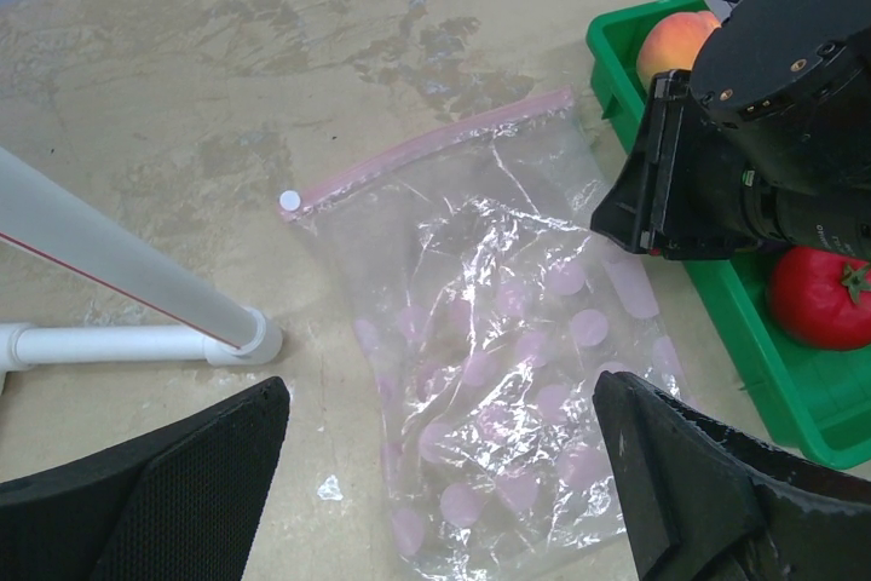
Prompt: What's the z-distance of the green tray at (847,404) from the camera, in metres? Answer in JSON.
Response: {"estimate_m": 0.39}

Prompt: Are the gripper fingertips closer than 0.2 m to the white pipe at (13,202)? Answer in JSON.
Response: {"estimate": true}

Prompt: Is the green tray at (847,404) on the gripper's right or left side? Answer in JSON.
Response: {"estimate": "right"}

